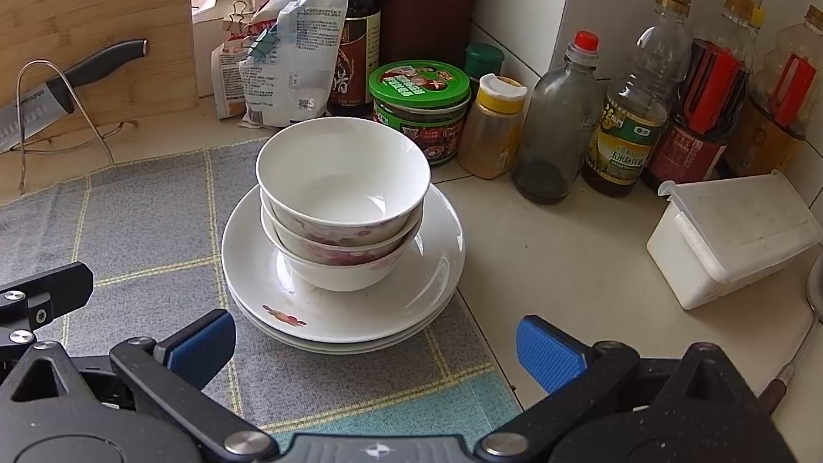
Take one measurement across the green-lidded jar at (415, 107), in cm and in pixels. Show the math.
True span ≈ 9.2 cm
Opposite edges: (373, 97), (463, 120)
Span in the image = √((463 - 373)² + (120 - 97)²) = 93 px
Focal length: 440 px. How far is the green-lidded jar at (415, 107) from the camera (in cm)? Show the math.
Depth = focal length · true span / span in the image = 440 · 9.2 / 93 = 43.5 cm
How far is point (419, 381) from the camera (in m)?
0.287
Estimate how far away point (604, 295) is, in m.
0.343
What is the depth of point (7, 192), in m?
0.400
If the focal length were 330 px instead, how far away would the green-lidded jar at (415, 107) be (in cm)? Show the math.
Depth = focal length · true span / span in the image = 330 · 9.2 / 93 = 32.6 cm
